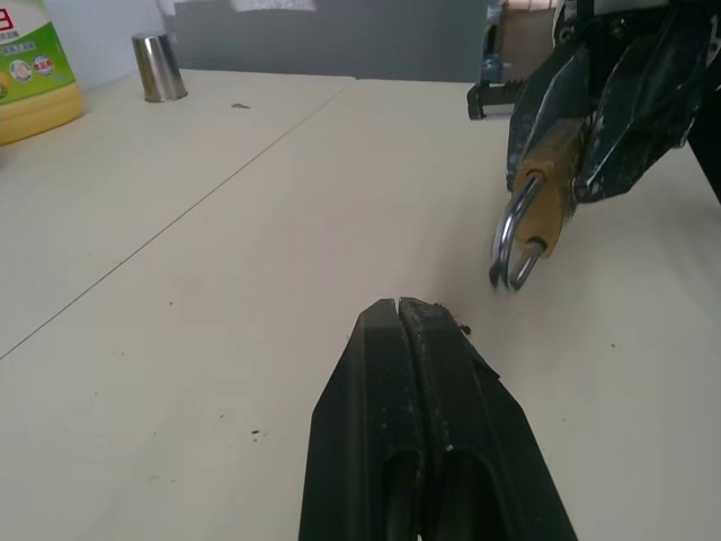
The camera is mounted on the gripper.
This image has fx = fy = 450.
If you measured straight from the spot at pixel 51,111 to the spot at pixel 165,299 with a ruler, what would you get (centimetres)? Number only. 36.5
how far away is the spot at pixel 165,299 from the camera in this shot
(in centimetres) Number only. 24.7
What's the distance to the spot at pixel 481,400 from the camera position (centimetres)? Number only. 6.5
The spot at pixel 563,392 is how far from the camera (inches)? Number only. 7.2
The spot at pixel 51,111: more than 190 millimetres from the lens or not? Yes.
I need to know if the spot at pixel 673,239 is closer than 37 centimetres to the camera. Yes.
